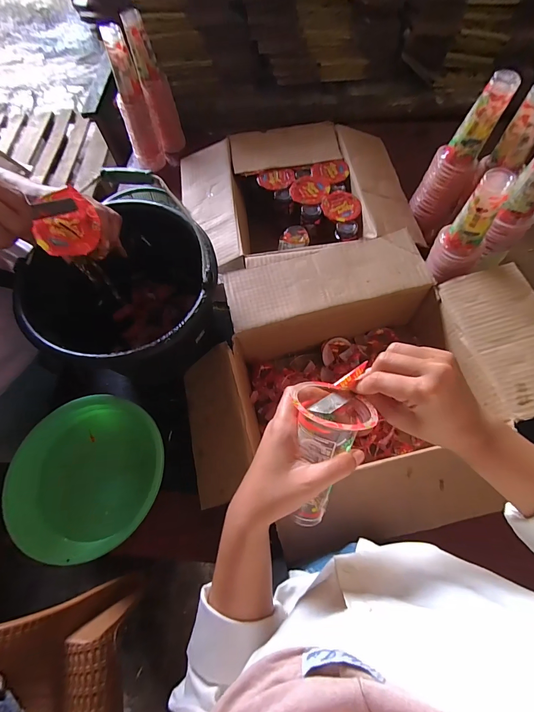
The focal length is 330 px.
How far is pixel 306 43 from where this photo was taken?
803 mm

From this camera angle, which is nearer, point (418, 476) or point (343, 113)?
point (418, 476)

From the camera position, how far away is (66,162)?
1.871 meters

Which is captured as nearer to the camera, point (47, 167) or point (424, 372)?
point (424, 372)

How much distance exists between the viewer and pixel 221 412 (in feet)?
1.616

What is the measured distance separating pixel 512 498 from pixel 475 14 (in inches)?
43.32

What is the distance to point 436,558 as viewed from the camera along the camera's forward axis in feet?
0.992

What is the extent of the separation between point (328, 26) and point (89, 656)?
1558 millimetres

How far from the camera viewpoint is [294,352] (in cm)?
62.5

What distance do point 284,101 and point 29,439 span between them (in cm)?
99.2

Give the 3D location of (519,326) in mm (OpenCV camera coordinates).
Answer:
(361, -43, 469)

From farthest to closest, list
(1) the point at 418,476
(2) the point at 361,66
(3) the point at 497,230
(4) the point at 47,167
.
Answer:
(4) the point at 47,167, (2) the point at 361,66, (3) the point at 497,230, (1) the point at 418,476

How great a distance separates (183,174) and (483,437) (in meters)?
0.748

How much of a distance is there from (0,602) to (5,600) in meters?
0.012

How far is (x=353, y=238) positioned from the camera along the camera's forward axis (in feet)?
1.966

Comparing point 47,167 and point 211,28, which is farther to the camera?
point 47,167

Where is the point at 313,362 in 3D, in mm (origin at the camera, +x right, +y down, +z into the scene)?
(87, 12, 614)

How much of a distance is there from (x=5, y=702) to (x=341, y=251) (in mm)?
1183

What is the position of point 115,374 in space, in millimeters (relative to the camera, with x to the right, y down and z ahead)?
(-285, 35, 617)

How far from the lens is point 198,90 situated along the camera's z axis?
2.882ft

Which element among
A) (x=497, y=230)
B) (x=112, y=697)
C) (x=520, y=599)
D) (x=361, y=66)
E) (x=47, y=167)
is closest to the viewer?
(x=520, y=599)

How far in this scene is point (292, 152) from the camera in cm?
69.8

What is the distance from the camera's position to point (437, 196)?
60.1cm
